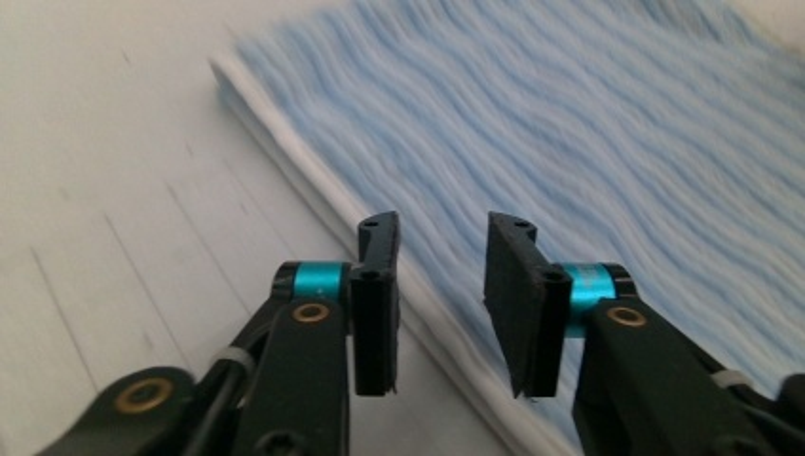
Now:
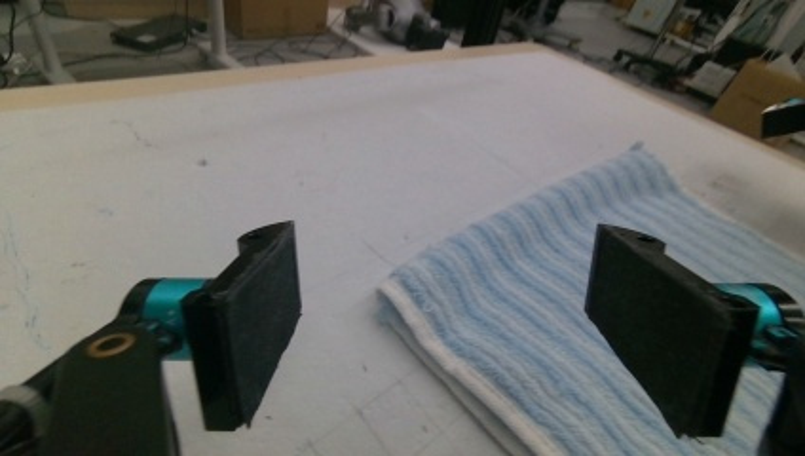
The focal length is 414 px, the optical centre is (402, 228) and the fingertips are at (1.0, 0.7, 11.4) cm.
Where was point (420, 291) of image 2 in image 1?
[260, 58]
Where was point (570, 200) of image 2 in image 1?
out of view
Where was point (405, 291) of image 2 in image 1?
[238, 56]
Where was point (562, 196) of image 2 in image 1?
out of view
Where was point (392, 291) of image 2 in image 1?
[222, 57]
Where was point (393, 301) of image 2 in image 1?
[223, 65]
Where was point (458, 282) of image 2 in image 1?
[316, 57]
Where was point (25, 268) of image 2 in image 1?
out of view
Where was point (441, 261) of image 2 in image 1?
[295, 32]
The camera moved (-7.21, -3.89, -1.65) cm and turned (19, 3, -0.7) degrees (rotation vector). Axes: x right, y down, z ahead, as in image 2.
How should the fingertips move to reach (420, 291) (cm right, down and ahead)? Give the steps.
In image 1: (260, 58)
Lens distortion: small
With the camera's turn undone = (260, 58) rotated by (-19, -3, 0.7) degrees = (248, 201)
Parallax in x = 248 - 420 = -172 px
Pixels from centre = 248 - 402 = -154 px
Depth = (focal length * move right - pixels from centre * move ahead) / parallax = (414 * (-7.21) - (-154) * (-1.65)) / (-172) = (-2984.94 - 254.1) / (-172) = -3239.04 / (-172) = 18.8 cm
Right of the camera = (x - centre x) * depth / focal length = (420 - 402) * 18.8 / 414 = 0.8 cm
Down from the camera = (y - centre y) * depth / focal length = (291 - 228) * 18.8 / 414 = 2.9 cm
Offset = (right, down, depth) - fingertips = (0.8, 2.9, 18.8) - (1.0, 0.7, 11.4) = (-0.2, 2.2, 7.4) cm
Is that point where the fingertips would close? no
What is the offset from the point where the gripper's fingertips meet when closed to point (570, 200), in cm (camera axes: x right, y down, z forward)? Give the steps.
In image 1: out of view, so can't triangulate
Estimated depth ≈ 26.2 cm
Right of the camera = (x - centre x) * depth / focal length = (570 - 402) * 26.2 / 414 = 10.6 cm
Down from the camera = (y - centre y) * depth / focal length = (200 - 228) * 26.2 / 414 = -1.8 cm
Offset = (right, down, depth) - fingertips = (10.6, -1.8, 26.2) - (1.0, 0.7, 11.4) = (9.6, -2.5, 14.8) cm
Is that point where the fingertips would close? no
